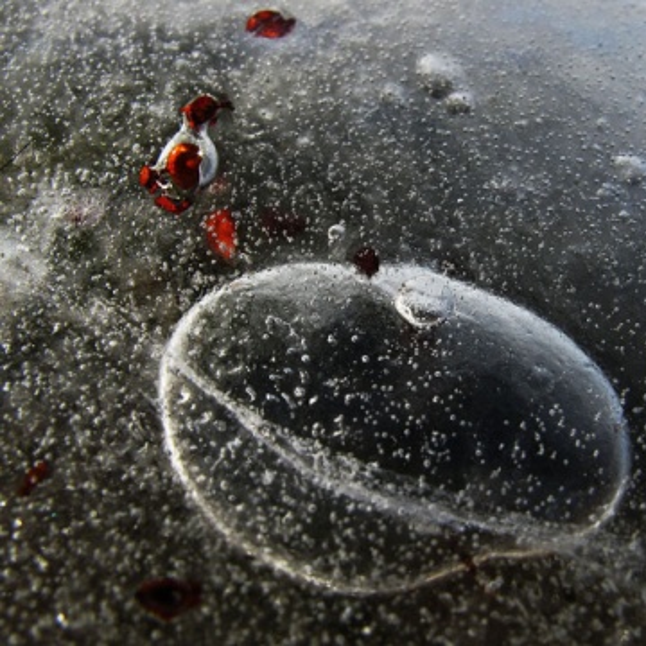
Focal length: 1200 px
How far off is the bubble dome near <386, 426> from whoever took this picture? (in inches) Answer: It's 4.1 inches away.
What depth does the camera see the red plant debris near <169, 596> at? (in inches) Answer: Looks like 3.8 inches.
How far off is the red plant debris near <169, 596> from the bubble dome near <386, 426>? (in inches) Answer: About 0.9 inches, straight-line.
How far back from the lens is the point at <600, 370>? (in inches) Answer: It's 4.3 inches away.
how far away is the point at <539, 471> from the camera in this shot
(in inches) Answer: It's 4.0 inches away.
